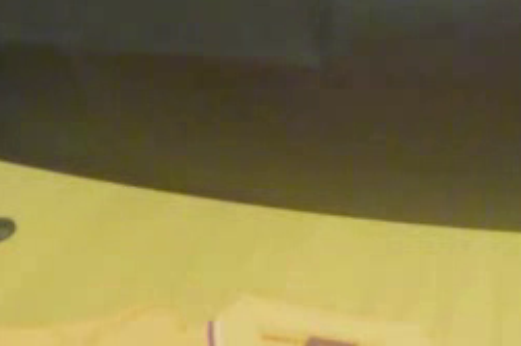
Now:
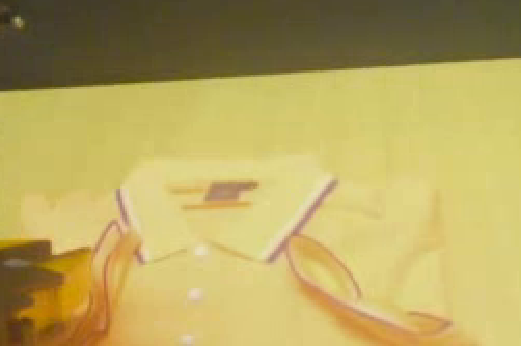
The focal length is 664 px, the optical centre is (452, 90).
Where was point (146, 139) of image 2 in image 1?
[247, 273]
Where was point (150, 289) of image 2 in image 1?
out of view
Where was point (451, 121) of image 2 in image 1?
out of view
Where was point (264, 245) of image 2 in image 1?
out of view
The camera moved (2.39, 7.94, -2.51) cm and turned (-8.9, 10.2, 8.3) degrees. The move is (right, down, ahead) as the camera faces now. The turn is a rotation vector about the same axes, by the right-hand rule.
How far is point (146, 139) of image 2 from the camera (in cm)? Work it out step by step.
Same point in image 1: (247, 273)
Lens distortion: too large to triangulate
Depth by eye ≈ 55.1 cm
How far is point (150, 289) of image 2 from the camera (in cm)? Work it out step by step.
Same point in image 1: out of view, so can't triangulate
Depth by eye ≈ 39.1 cm
